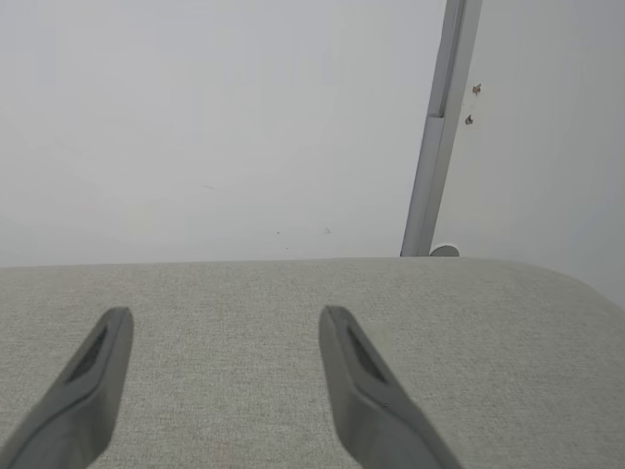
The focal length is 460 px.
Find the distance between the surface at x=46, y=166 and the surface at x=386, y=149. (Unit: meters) Somewhere around 0.410 m.
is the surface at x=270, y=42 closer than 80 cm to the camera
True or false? true
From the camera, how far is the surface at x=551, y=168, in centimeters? Depth: 67.8 cm.
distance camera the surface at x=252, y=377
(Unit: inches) That's 11.3 in.
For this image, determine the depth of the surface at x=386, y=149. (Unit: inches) Its depth is about 23.0 in.
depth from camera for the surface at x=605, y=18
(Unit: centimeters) Depth: 60.4 cm.
